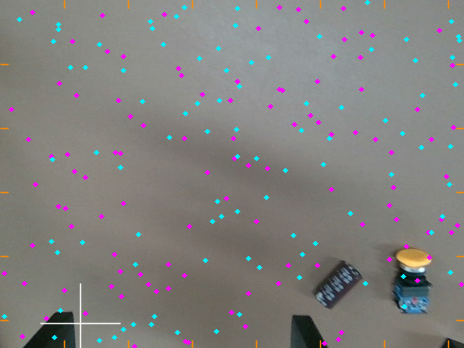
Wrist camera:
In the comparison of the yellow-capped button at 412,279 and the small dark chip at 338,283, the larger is the yellow-capped button.
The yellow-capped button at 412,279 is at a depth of 474 mm.
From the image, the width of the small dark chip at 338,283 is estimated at 33 mm.
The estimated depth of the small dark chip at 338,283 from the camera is 488 mm.
